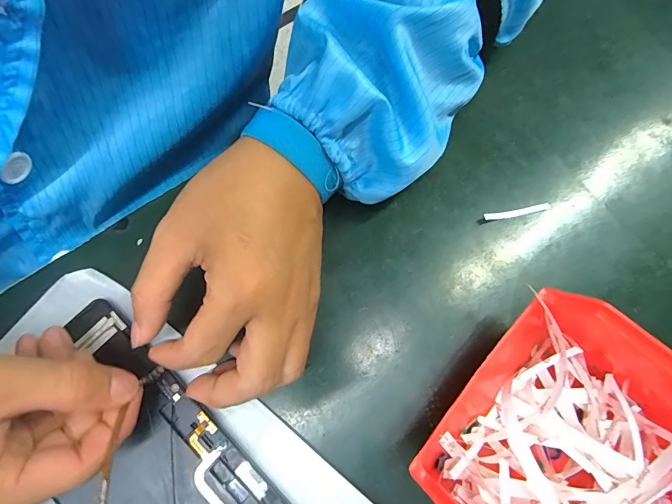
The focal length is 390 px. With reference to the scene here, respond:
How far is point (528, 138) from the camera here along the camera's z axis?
279mm

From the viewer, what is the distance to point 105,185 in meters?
0.257

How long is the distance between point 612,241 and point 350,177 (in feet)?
0.592

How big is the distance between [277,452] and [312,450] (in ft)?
0.066

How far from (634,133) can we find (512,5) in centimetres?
13.1

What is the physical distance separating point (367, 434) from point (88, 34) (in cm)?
26.5

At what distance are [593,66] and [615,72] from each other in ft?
0.054

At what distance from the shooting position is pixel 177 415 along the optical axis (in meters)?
0.226

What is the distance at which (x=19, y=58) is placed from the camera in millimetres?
173

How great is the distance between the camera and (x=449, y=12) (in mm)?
198

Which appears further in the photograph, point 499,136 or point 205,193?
point 499,136

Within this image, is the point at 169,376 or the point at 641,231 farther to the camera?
the point at 641,231

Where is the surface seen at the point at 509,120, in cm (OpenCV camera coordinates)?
(12.9, -9.8, 28.9)

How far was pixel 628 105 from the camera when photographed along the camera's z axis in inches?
11.38

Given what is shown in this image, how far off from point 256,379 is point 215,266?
0.190ft

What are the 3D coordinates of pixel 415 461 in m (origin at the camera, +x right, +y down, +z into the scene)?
(0.038, 0.101, 0.187)

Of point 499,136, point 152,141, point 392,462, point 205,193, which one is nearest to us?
point 205,193

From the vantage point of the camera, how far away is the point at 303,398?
0.231 m

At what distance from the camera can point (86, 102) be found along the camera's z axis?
0.227 m

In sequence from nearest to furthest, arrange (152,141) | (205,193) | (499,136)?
(205,193)
(152,141)
(499,136)

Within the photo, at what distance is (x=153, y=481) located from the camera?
0.216 m

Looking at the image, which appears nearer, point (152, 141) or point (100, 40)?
point (100, 40)

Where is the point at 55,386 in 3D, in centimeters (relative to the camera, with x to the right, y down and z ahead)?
(-12.6, 6.0, 17.4)
